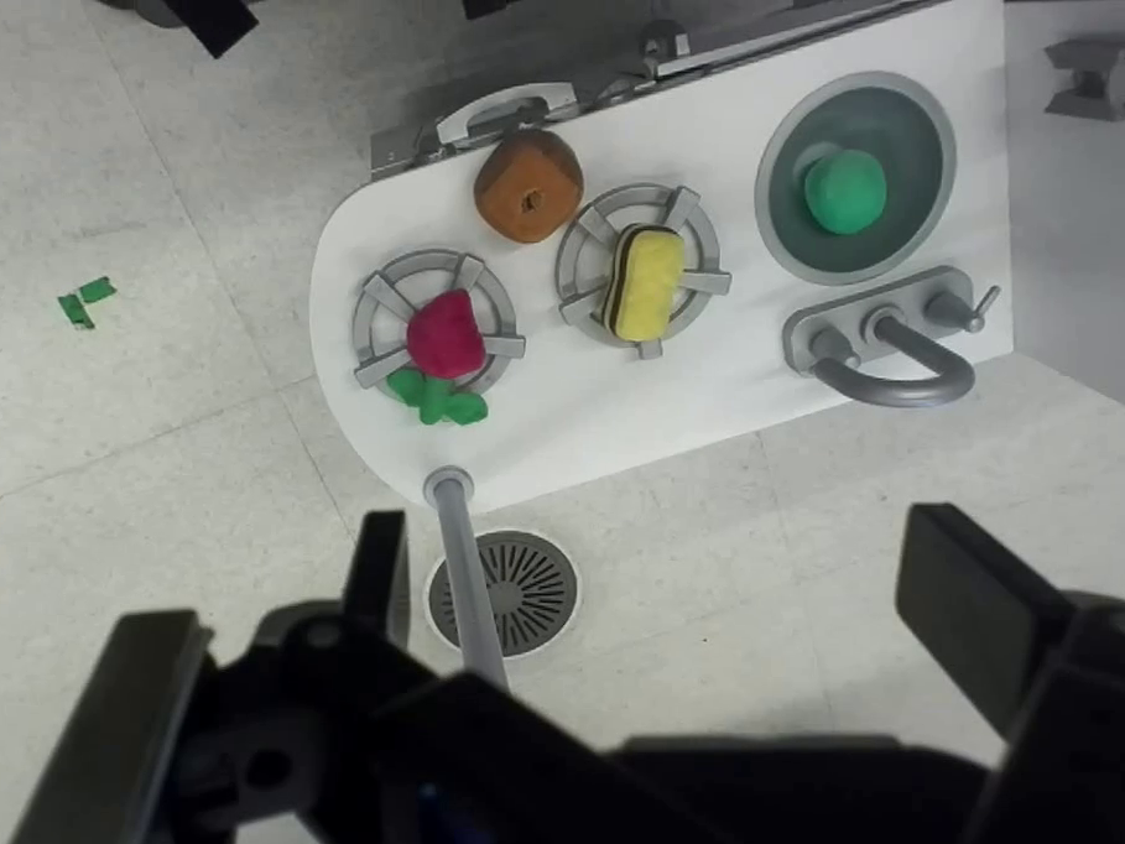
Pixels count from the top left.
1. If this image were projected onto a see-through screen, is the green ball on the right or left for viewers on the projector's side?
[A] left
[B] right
B
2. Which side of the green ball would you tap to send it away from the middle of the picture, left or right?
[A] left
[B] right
A
